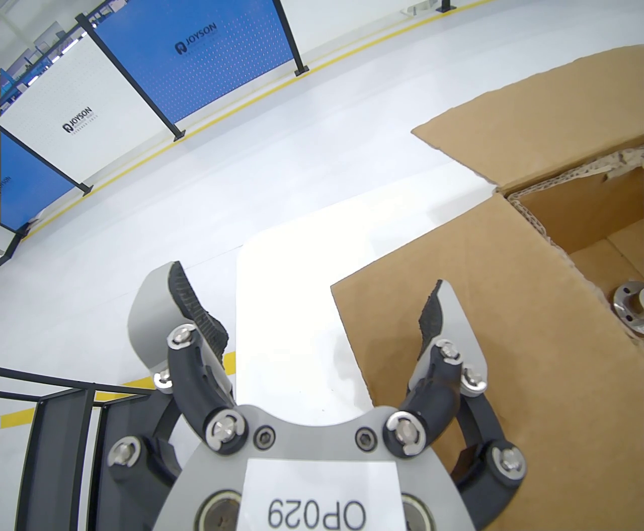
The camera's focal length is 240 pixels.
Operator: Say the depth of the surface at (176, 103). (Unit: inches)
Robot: approximately 90.9 in
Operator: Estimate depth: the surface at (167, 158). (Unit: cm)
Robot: approximately 234.0 cm
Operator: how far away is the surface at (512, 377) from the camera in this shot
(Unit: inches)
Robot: approximately 3.5 in
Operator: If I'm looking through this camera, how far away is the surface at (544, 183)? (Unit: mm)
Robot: approximately 139 mm
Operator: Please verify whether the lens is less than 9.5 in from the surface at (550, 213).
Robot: yes
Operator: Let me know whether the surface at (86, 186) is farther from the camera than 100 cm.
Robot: yes
